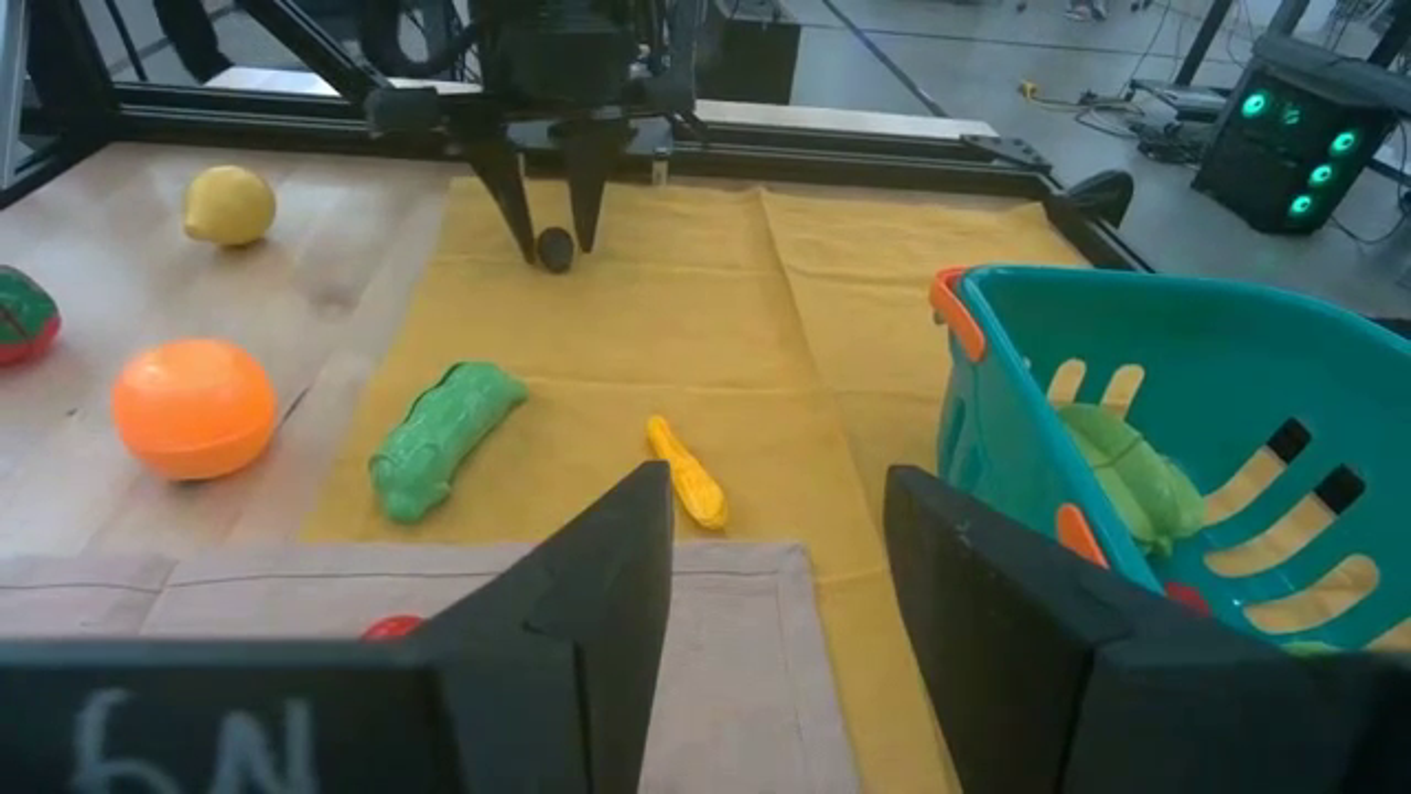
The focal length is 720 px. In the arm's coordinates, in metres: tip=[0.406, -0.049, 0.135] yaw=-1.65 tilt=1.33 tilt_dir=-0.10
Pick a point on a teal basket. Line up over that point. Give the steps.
Teal basket: pixel (1262, 362)
Going straight down, the gripper lands: below the picture
Error right in the picture ≈ 0.224 m
Error up in the picture ≈ 0.168 m
Picture right, in the arm's axes = (cos(yaw), sin(yaw)) = (cos(-1.65), sin(-1.65)) = (-0.079, -0.997)
Picture up, in the arm's axes = (-sin(yaw), cos(yaw)) = (0.997, -0.079)
Move = error right * picture right + error up * picture up = 0.224 * (-0.079, -0.997) + 0.168 * (0.997, -0.079) = (0.150, -0.237) m
Target = tip + move = (0.406, -0.049) + (0.150, -0.237) = (0.556, -0.286) m
Distance to move = sqrt(0.150^2 + (-0.237)^2) = 0.280 m
Lined up already (within 0.02 m)? 0.280 >= 0.02, so no
